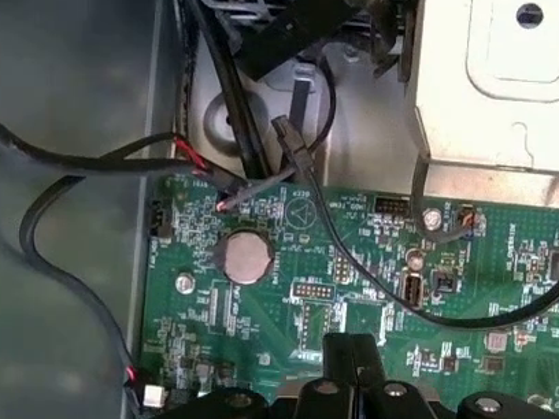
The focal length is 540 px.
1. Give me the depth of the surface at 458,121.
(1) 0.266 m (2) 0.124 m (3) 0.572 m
2
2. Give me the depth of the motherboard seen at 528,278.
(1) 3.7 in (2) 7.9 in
2
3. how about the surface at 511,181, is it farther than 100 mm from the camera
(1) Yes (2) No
1
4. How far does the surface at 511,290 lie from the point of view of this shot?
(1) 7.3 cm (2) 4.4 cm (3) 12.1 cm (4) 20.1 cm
4
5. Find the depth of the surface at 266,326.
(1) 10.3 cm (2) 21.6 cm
2
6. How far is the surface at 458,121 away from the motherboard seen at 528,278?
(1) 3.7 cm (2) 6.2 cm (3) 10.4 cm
3
